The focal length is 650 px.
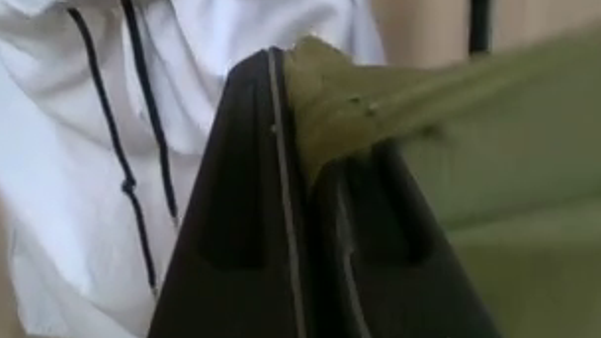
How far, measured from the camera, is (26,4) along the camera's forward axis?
32.7cm

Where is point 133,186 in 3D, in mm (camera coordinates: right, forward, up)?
(-110, 425, -11)

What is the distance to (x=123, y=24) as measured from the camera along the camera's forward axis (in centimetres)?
33.1

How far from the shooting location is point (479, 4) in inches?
23.82

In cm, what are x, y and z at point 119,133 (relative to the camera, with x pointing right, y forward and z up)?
(-11.2, 39.6, 2.2)

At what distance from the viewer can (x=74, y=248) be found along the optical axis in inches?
21.84

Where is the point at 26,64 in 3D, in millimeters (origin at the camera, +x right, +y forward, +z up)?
(-207, 471, 79)

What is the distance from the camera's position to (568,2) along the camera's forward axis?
1.044 meters

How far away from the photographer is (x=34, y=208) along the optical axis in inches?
21.77

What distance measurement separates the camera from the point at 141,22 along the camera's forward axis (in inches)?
12.76

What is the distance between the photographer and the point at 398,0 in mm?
878

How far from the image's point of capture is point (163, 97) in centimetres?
35.3
